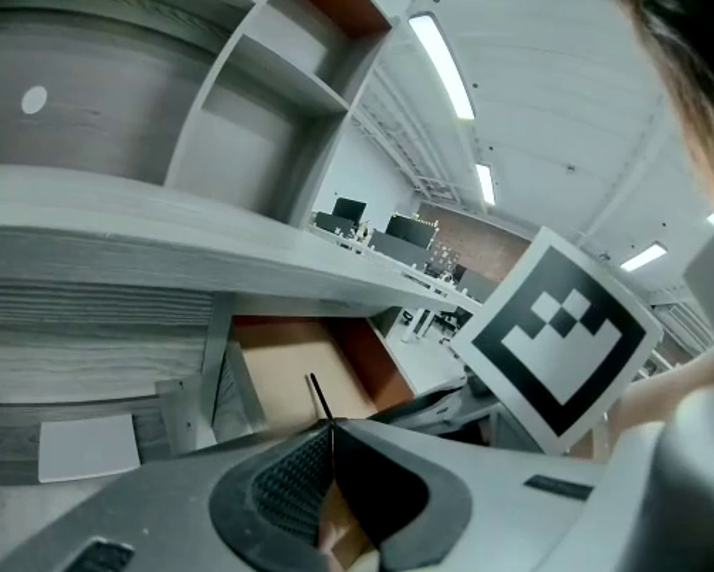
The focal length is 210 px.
1. If you measured from the camera, would pixel (217, 193) or pixel (189, 165) be closer?
pixel (189, 165)
2. Where in the image can you see any drawer? Answer "not visible" if you can't see it.
(298, 366)
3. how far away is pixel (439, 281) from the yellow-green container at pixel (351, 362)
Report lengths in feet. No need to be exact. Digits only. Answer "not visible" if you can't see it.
not visible
